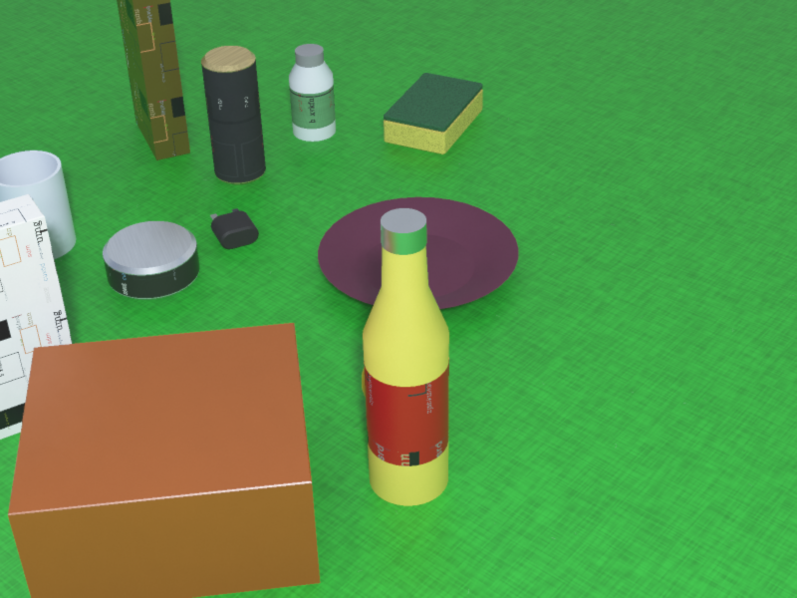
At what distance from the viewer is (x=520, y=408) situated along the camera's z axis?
3.406 feet

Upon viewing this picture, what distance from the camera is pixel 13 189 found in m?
1.170

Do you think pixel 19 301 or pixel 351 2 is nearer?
pixel 19 301

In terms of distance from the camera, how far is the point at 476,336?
111.4 centimetres

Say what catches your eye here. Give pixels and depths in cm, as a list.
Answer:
- charger (234,229): 121.9 cm
- sponge (432,113): 137.0 cm

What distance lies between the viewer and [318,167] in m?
1.349

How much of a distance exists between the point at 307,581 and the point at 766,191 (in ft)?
2.175

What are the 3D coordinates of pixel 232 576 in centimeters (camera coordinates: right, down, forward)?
(-11.3, 18.9, 87.9)

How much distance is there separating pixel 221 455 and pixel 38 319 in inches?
8.56

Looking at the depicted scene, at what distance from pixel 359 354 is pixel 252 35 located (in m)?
0.655

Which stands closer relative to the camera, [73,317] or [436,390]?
[436,390]

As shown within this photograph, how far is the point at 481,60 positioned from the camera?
1544mm

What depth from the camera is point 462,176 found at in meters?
1.328

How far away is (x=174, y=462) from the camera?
2.799ft

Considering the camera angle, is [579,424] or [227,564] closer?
[227,564]

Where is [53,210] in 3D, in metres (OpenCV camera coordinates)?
(-0.320, -0.082, 1.197)

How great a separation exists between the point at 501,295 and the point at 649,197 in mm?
225

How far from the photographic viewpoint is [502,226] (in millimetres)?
1215
